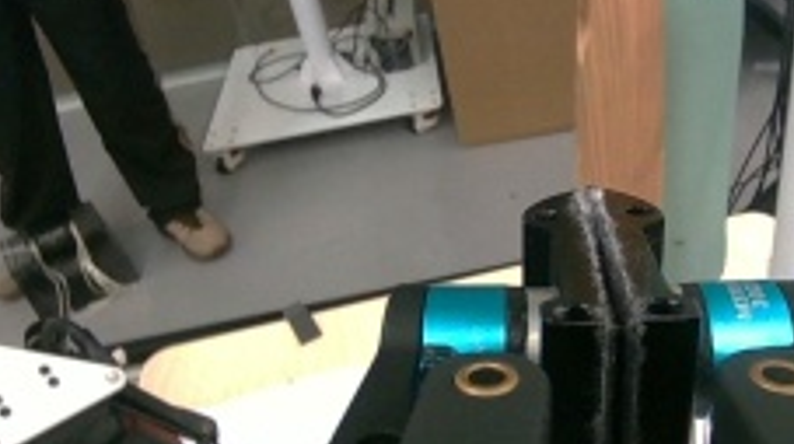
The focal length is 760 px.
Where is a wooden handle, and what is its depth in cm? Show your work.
Location: (624, 43)
Edges: (578, 40), (662, 40)
Apparent size = 662 - 578 = 84 px
Actual size ≈ 1.6 cm
Distance from the camera = focal length · actual size / apparent size = 760 · 1.6 / 84 = 14.5 cm
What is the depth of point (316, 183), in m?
1.981
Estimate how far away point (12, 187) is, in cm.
161.1
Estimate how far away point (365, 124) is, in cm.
218.0
